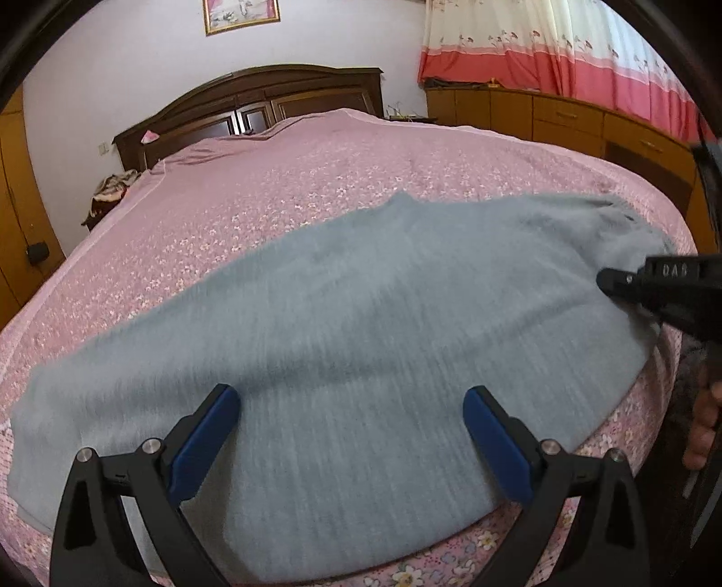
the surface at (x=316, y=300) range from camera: 0.15 metres
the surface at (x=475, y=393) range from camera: 0.09 metres
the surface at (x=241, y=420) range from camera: 0.10 metres
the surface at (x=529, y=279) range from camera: 0.14 metres
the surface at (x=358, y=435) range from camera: 0.10 metres
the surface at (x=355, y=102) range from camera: 1.91 metres
